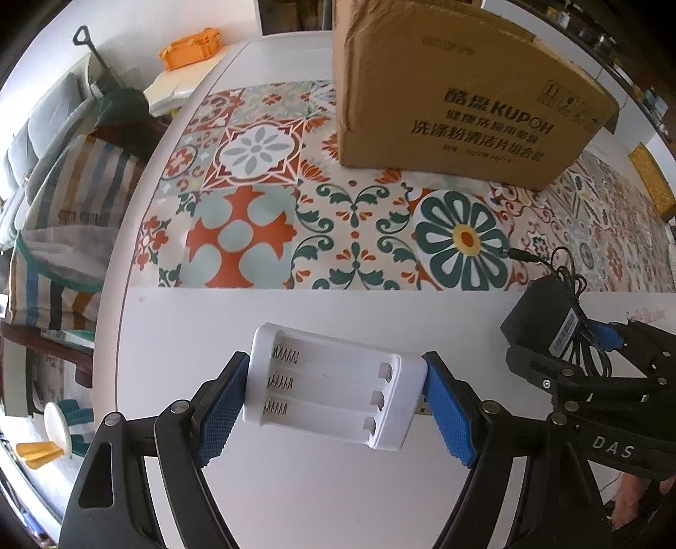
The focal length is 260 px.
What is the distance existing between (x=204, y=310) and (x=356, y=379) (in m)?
0.122

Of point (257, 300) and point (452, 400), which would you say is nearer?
point (452, 400)

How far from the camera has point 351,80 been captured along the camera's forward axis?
125 mm

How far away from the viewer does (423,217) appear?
19.5 cm

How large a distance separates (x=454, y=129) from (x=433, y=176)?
5.8 cm

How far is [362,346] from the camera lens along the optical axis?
0.357ft

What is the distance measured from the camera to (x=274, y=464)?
5.43 inches

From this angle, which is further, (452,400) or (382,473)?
(382,473)

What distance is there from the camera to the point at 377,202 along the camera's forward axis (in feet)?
0.650

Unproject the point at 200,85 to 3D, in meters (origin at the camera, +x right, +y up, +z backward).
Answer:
(-0.213, 0.318, -0.274)

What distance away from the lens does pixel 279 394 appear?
0.341ft

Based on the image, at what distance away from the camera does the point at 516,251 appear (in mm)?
185

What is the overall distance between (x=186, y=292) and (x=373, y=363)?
148 mm

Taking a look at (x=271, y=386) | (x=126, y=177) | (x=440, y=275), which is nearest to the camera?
(x=271, y=386)

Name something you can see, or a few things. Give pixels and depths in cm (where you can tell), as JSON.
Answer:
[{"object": "white battery charger", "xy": [333, 388], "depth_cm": 10.6}, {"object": "brown cardboard box", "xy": [461, 92], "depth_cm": 12.0}, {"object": "white table", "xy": [219, 321], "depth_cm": 16.7}, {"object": "patterned floral mat", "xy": [261, 220], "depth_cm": 19.1}, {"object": "striped cushion", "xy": [71, 220]}, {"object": "orange crate", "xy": [190, 47]}]

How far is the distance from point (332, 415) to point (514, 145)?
9.40 inches

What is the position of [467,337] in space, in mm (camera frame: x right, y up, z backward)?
(94, -36, -165)

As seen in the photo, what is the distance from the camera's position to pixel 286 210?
19.4cm
